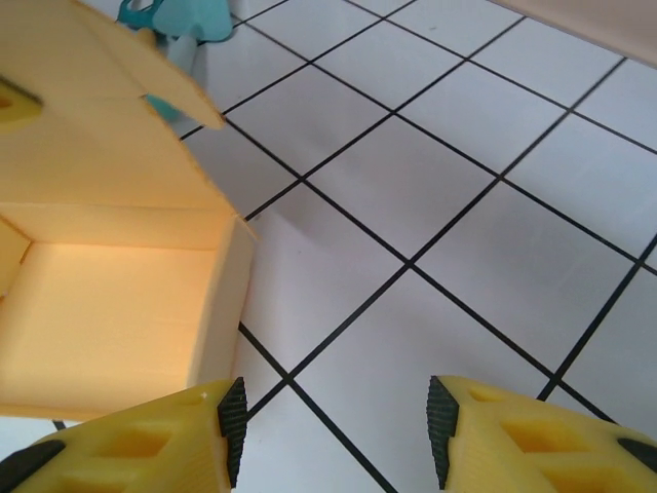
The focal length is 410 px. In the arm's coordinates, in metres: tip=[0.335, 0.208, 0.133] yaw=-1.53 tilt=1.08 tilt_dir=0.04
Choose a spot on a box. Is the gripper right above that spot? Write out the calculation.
Box: pixel (126, 254)
Going straight down, the gripper lands at: (338, 470)
Error right in the image ~ -0.133 m
Error up in the image ~ 0.124 m
Image right, in the arm's axes = (cos(yaw), sin(yaw)) = (cos(-1.53), sin(-1.53)) = (0.041, -0.999)
Image up, in the arm's axes = (-sin(yaw), cos(yaw)) = (0.999, 0.041)
Move = error right * image right + error up * image up = -0.133 * (0.041, -0.999) + 0.124 * (0.999, 0.041) = (0.118, 0.138) m
Target = tip + move = (0.335, 0.208) + (0.118, 0.138) = (0.453, 0.346) m
Length of the move = sqrt(0.118**2 + 0.138**2) = 0.182 m
Lined up (within 0.02 m)? 0.182 >= 0.02, so no
